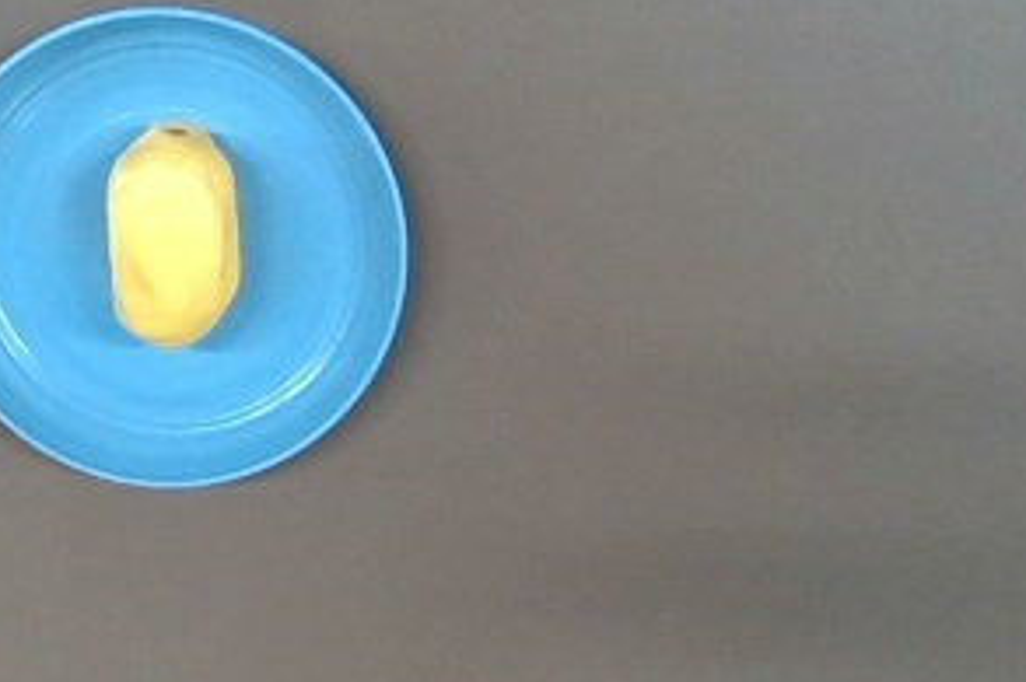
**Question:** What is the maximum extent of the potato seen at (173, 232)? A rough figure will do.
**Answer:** 85 millimeters, roughly.

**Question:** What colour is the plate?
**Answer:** The plate is blue.

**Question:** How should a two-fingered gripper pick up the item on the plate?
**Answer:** Close the fingers gently across its narrower width, near the middle, and lift straight up.

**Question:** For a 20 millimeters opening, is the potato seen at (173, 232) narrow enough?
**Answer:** no

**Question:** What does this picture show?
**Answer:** A yellow, oblong, potato-like item sits on a round blue plate at the left of an otherwise empty grey-brown surface.

